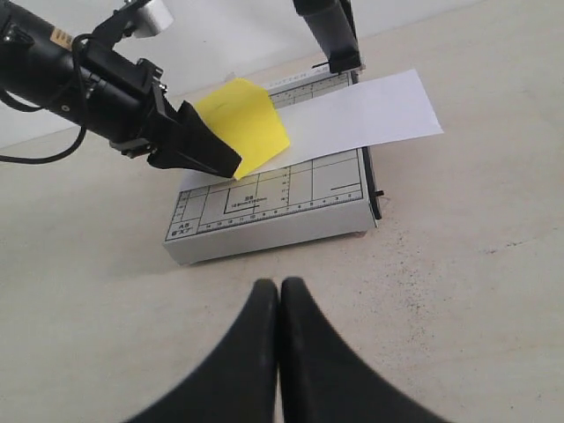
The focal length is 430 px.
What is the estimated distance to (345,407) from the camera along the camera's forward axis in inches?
2.45

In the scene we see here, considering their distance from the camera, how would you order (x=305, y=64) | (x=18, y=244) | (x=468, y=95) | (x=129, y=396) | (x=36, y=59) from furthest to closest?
1. (x=305, y=64)
2. (x=18, y=244)
3. (x=468, y=95)
4. (x=129, y=396)
5. (x=36, y=59)

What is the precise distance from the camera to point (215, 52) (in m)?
0.657

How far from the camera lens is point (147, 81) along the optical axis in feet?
1.067

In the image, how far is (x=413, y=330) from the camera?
275 mm

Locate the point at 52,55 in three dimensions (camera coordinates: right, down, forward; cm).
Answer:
(-14.7, -8.9, 28.3)

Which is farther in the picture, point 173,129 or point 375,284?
point 173,129

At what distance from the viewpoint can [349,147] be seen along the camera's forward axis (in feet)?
1.211

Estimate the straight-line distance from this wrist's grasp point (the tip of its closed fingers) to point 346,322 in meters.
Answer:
0.191

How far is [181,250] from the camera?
0.376 metres

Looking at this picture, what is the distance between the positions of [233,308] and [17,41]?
233mm

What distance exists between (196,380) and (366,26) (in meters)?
0.610

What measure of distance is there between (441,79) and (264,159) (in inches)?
8.84

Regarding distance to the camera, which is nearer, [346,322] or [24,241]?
[346,322]

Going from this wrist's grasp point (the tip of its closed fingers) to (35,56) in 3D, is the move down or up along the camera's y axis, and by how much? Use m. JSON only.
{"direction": "up", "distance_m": 0.118}

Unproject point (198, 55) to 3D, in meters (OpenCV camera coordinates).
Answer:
(-0.124, -0.208, 0.663)

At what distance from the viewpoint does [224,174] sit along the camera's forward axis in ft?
1.245

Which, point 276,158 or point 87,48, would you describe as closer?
point 87,48

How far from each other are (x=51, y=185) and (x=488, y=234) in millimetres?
580

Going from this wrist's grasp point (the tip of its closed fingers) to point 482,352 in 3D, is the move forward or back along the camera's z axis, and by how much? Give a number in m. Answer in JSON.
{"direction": "forward", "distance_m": 0.131}

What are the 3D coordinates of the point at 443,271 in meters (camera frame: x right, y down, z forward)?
(0.111, 0.054, 0.298)

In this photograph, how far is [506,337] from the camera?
252mm

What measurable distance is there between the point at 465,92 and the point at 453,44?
110mm

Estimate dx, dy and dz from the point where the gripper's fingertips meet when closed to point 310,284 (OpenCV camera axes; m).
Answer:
(0.023, 0.038, 0.211)

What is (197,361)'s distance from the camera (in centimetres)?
31.7

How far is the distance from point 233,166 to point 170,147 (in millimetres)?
60

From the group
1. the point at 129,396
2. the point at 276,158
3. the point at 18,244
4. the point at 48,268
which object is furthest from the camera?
the point at 18,244
